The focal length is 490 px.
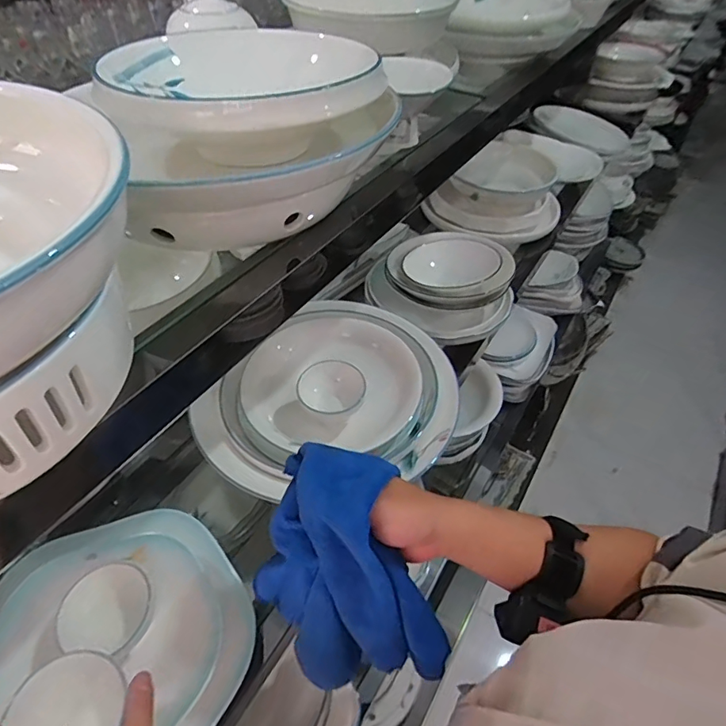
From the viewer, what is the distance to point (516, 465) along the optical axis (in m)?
1.63

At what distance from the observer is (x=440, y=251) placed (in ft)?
2.92

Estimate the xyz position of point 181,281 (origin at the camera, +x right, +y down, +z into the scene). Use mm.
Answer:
(-278, -125, 759)

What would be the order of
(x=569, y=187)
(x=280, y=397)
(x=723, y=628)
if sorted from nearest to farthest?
(x=723, y=628) < (x=280, y=397) < (x=569, y=187)

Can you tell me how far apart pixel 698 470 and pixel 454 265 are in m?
1.54

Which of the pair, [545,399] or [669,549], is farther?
[545,399]

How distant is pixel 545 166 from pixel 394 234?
45.1 cm

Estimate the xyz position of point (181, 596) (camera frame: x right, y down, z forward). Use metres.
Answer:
(-0.187, 0.240, 0.508)

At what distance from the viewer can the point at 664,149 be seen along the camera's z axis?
2.23m

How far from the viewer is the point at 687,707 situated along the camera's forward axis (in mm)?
218

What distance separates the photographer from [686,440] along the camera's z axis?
6.208 ft

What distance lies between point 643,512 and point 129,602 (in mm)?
1910

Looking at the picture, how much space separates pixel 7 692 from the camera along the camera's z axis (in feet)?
1.47

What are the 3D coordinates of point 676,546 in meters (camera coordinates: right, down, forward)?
(0.255, 0.149, 0.402)

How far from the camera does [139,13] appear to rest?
1821 mm

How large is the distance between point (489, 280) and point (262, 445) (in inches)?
17.71

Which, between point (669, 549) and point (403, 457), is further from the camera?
point (403, 457)

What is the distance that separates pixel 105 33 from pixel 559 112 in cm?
159.2

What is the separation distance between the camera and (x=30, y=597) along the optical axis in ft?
1.69

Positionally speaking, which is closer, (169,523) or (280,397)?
(169,523)

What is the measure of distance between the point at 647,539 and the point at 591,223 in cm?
124.8

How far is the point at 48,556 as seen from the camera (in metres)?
0.55

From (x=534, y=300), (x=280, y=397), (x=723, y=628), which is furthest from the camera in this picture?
(x=534, y=300)
